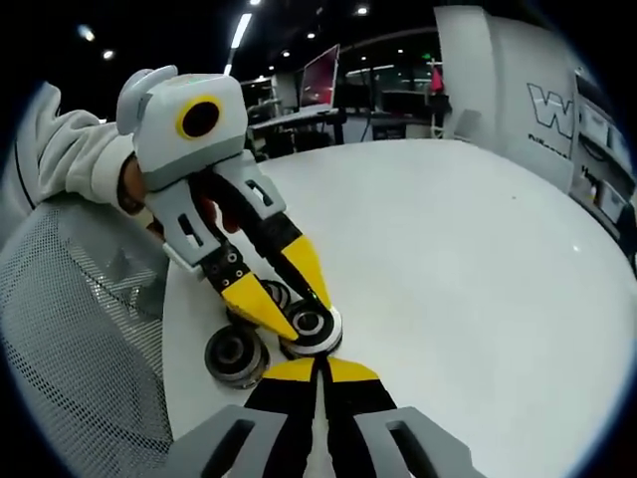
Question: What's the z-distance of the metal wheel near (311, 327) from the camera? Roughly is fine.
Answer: ~0.12 meters

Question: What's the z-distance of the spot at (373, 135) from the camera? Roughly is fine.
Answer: ~1.82 meters

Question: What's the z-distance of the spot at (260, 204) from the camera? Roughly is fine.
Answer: ~0.13 meters

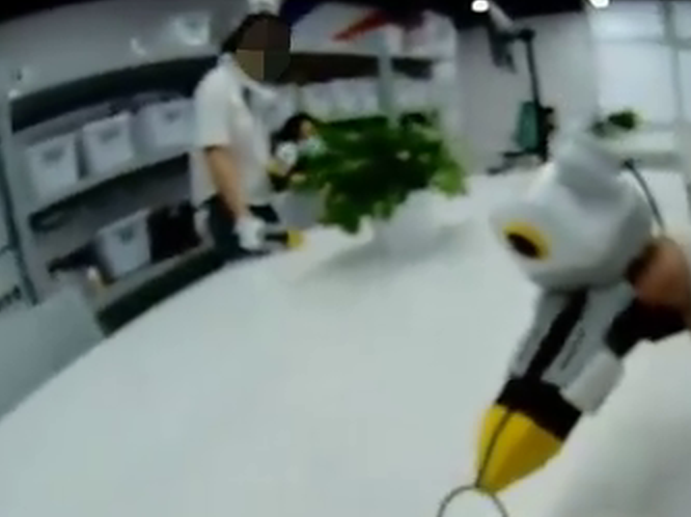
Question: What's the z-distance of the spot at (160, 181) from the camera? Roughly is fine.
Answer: ~2.66 meters

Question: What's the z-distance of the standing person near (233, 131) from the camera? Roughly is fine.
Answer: ~1.41 meters

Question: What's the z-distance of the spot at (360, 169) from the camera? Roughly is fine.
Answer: ~0.86 meters

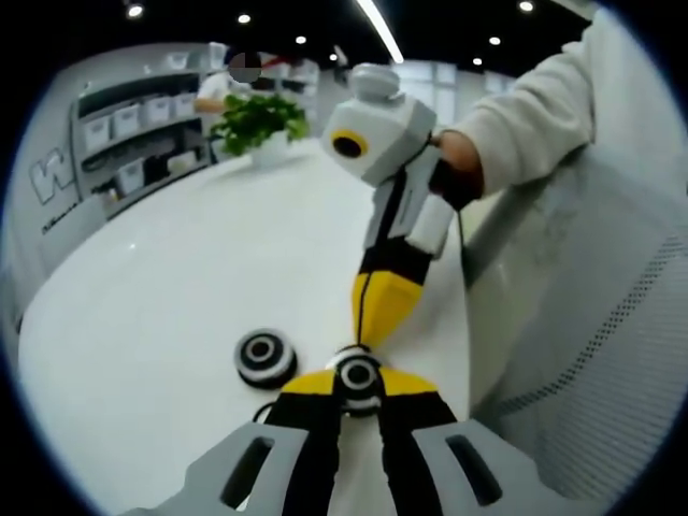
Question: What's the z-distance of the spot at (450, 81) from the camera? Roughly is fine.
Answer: ~3.26 meters

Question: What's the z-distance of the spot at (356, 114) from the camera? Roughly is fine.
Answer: ~0.13 meters

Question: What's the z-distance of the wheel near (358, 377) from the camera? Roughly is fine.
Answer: ~0.12 meters

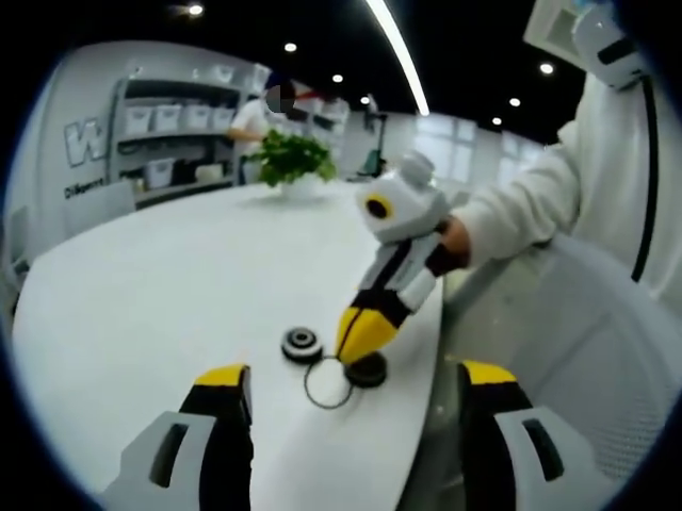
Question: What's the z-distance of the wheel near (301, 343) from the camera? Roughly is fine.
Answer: ~0.21 meters

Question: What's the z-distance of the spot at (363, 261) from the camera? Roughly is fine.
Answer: ~0.46 meters

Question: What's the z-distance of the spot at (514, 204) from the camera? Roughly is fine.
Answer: ~0.23 meters

